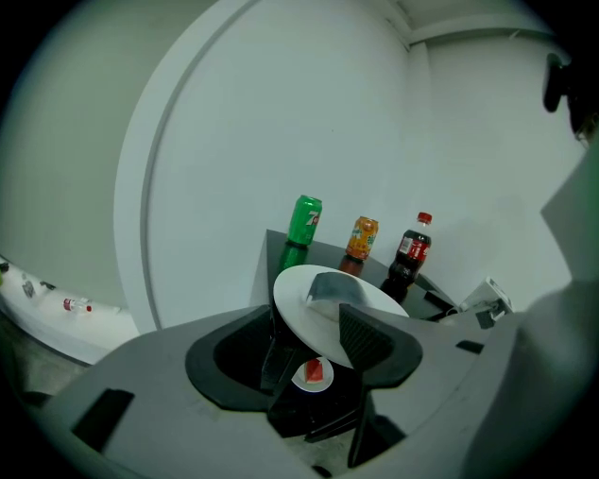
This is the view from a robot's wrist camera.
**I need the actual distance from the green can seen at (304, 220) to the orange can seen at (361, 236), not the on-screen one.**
15.8 centimetres

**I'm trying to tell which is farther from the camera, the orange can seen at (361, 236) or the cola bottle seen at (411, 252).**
the orange can

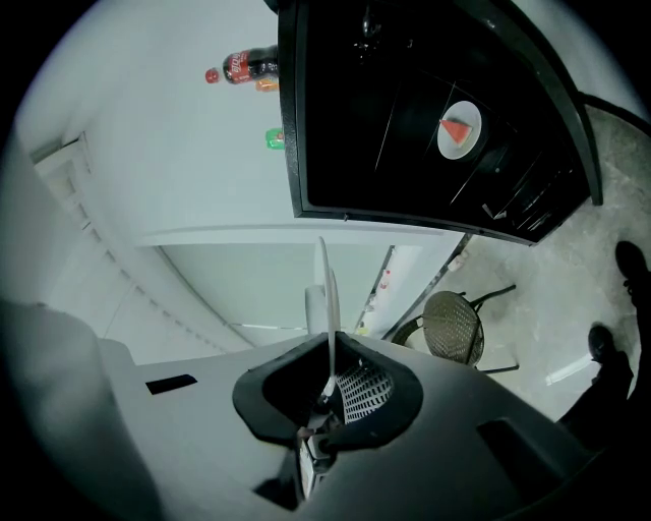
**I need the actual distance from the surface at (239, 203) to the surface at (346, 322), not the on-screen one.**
182.7 centimetres

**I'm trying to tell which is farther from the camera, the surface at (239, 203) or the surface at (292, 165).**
the surface at (239, 203)

